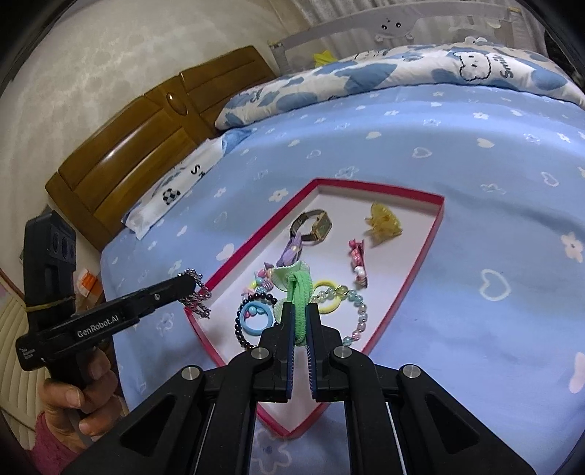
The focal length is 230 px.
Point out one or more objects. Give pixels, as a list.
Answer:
- green hair tie (301, 303)

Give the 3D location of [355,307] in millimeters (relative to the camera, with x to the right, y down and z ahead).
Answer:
(56, 55, 206)

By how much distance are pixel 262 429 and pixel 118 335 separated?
40.2cm

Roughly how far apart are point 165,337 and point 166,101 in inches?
51.80

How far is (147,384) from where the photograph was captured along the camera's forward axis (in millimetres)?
233

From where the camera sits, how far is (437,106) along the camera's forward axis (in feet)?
1.395

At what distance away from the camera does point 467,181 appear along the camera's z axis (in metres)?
0.240

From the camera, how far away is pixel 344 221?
0.976 feet

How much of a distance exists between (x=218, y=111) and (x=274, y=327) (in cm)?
149.0

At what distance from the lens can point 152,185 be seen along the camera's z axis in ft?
3.253

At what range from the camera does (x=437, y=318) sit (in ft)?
0.532

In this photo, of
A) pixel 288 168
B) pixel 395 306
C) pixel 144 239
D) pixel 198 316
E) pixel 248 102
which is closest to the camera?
pixel 395 306

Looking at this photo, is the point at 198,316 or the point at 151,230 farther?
the point at 151,230

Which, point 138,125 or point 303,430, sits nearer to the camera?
point 303,430

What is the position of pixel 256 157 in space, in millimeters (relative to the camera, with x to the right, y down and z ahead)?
(-126, -292, 657)

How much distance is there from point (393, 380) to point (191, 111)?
1.481 m

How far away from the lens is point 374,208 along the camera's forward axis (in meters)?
0.238

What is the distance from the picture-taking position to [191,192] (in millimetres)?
746
